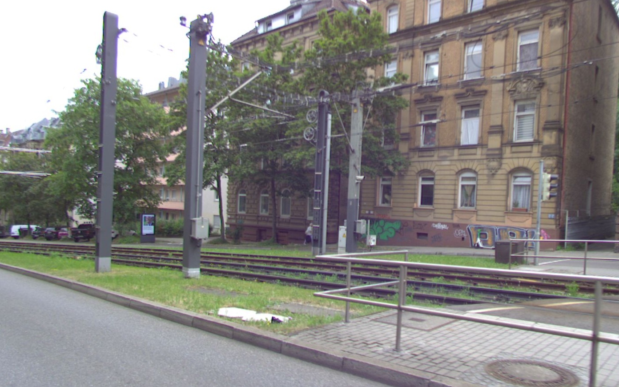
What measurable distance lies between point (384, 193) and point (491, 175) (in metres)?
8.21

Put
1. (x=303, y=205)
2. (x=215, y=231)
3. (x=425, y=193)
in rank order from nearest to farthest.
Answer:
1. (x=425, y=193)
2. (x=303, y=205)
3. (x=215, y=231)

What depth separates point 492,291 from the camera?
9.67 metres

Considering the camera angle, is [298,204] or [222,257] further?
[298,204]

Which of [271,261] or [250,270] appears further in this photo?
[271,261]

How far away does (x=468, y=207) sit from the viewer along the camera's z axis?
24469 mm

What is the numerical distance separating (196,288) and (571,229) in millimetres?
19282

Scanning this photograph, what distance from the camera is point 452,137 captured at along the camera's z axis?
25076 millimetres

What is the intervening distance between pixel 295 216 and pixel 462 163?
13914 mm

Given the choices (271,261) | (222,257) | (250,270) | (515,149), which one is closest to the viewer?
(250,270)

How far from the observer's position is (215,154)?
112ft

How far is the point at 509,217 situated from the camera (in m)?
22.4

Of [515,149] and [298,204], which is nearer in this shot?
[515,149]

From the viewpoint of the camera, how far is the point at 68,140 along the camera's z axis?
38.0 meters

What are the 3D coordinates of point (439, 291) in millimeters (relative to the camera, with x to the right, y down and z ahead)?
(2710, 1979, 8942)

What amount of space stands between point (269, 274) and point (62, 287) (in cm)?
527

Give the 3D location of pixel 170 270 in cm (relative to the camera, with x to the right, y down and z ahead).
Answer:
(-435, 239, 1439)

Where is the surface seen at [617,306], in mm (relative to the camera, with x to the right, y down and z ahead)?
(5038, 1789, 6779)

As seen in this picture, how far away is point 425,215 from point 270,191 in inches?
564

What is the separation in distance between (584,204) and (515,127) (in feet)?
23.4

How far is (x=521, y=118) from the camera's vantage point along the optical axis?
22.8 metres

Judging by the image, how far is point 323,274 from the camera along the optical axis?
13200 mm

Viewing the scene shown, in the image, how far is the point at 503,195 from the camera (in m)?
22.8
